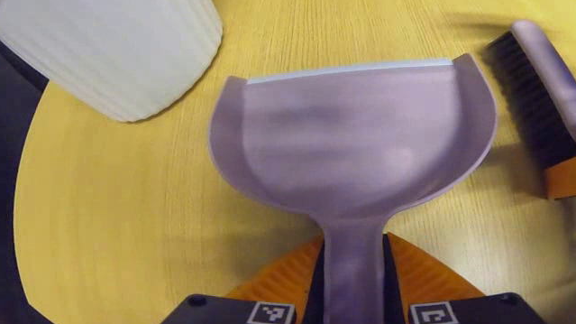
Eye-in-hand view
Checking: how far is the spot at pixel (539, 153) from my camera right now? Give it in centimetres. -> 14.0 centimetres.
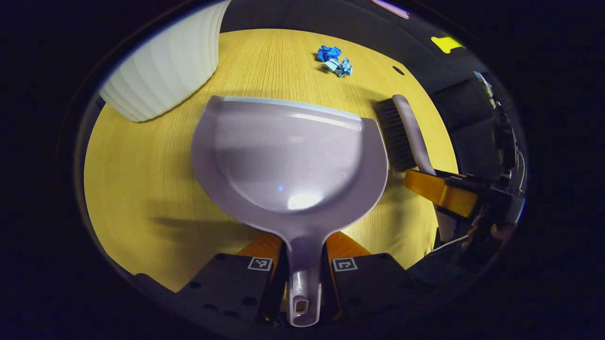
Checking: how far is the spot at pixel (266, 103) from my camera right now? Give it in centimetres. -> 15.3 centimetres.
